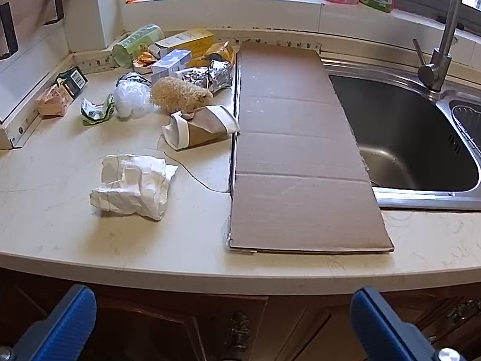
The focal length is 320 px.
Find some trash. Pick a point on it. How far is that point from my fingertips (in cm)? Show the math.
Where the fingertips would meet: pixel (224, 285), depth ≈ 12.9 cm
Trash: pixel (136, 183), depth ≈ 30.5 cm
Ahead = object depth - fingertip depth = 30.5 - 12.9 = 17.6 cm
Right of the fingertips ≈ -8.5 cm
Down from the fingertips ≈ -5.0 cm
Distance = √(ahead² + right² + down²) = √(17.6² + (-8.5)² + (-5.0)²) = 20.2 cm
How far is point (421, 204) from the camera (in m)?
0.331
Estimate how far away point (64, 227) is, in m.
0.318
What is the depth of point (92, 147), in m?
0.411
